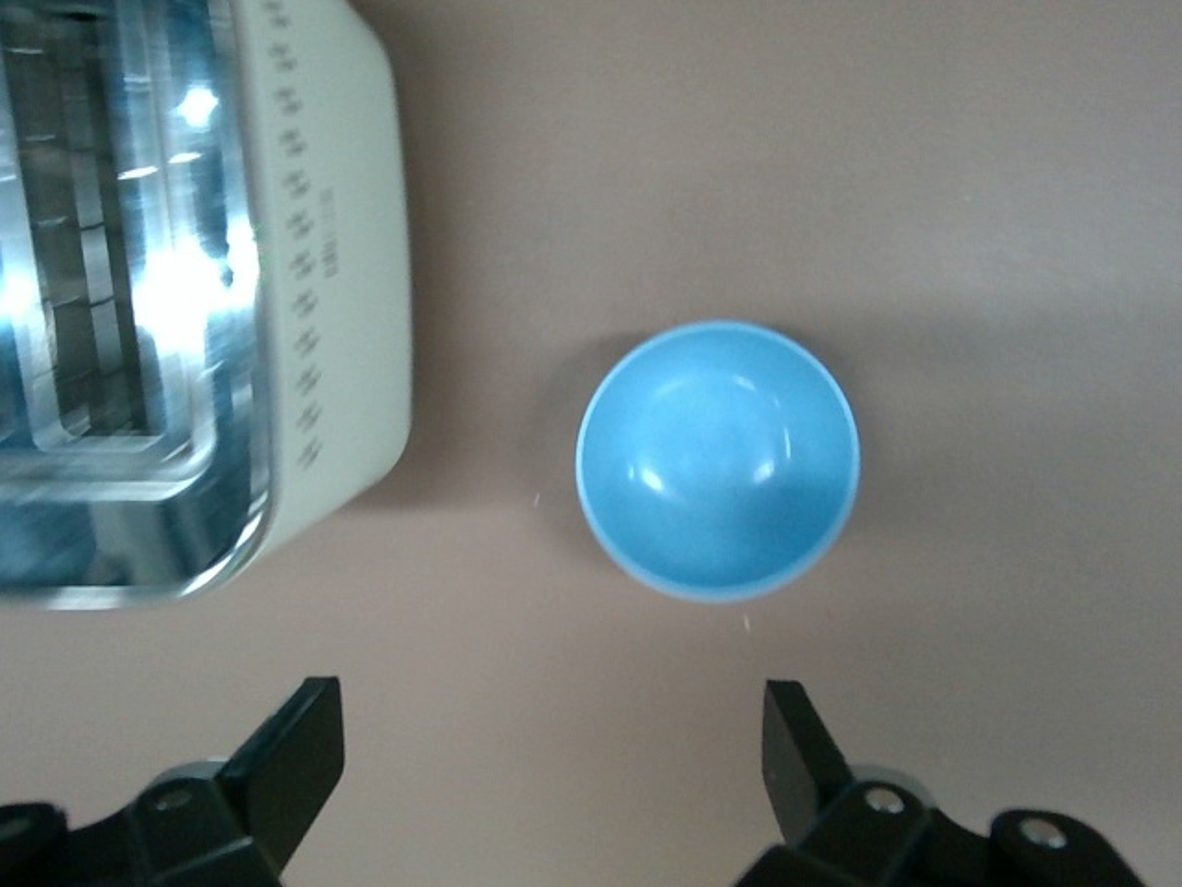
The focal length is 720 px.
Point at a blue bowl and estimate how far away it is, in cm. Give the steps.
Location: (715, 457)
Endpoints: (577, 461), (859, 461)
Apparent size = 859 - 577 = 282 px
Physical size: about 13.6 cm
Depth = focal length * physical size / apparent size = 720 * 13.6 / 282 = 34.7 cm
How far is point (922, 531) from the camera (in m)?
0.39
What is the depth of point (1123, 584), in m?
0.39
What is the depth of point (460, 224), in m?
0.38
